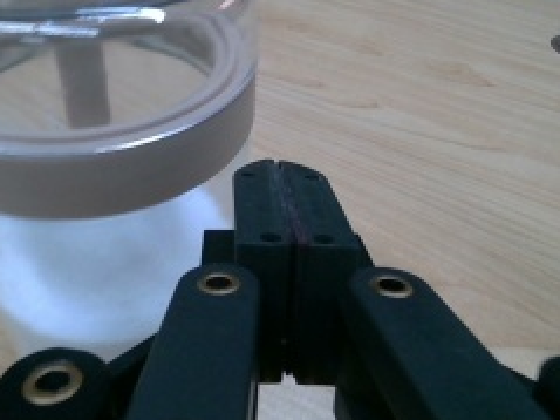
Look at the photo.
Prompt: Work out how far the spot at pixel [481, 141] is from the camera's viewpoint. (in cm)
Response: around 26.1 centimeters

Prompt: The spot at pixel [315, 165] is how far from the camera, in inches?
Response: around 9.3 inches

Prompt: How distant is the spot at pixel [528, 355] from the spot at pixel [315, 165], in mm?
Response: around 111 millimeters

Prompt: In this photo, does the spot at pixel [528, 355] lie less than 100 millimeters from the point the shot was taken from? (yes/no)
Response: no

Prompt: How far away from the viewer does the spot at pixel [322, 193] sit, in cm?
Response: around 9.9 centimeters

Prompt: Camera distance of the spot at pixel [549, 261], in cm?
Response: around 20.8 centimeters

